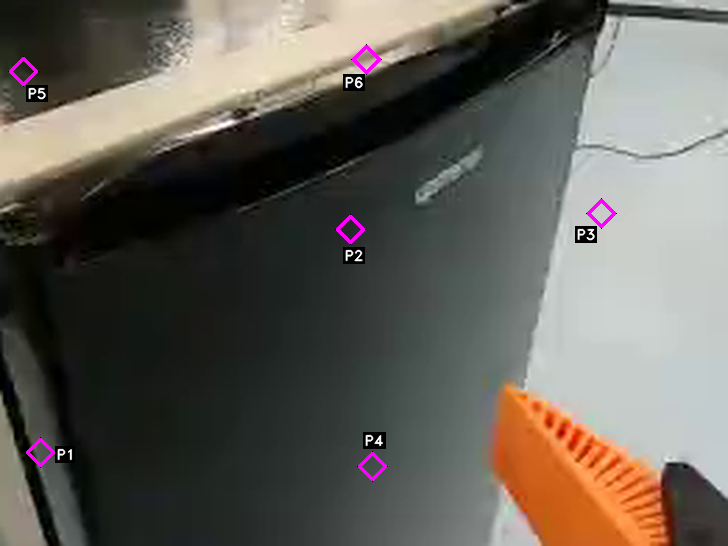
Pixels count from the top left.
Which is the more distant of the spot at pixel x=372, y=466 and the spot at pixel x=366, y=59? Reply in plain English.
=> When the spot at pixel x=372, y=466 and the spot at pixel x=366, y=59 are compared by camera distance, the farther is the spot at pixel x=372, y=466.
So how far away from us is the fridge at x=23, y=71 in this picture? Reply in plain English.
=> In this image, the depth of the fridge at x=23, y=71 is roughly 28 centimeters.
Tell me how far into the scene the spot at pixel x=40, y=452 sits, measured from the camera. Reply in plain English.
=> The camera sees the spot at pixel x=40, y=452 at a depth of 21 centimeters.
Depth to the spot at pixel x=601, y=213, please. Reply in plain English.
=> The spot at pixel x=601, y=213 is at a depth of 204 centimeters.
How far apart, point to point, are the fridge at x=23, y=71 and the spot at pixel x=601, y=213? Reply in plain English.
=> The spot at pixel x=601, y=213 lies at a distance from the fridge at x=23, y=71 of about 194 centimeters.
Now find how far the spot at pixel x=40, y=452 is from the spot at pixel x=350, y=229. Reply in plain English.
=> A string stretched from the spot at pixel x=350, y=229 to the spot at pixel x=40, y=452 would measure 15 centimeters.
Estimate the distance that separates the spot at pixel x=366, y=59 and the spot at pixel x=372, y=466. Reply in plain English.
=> Between the spot at pixel x=366, y=59 and the spot at pixel x=372, y=466, the distance is 23 centimeters.
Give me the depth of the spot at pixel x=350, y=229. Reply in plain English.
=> In camera coordinates, the spot at pixel x=350, y=229 has a depth of 28 centimeters.
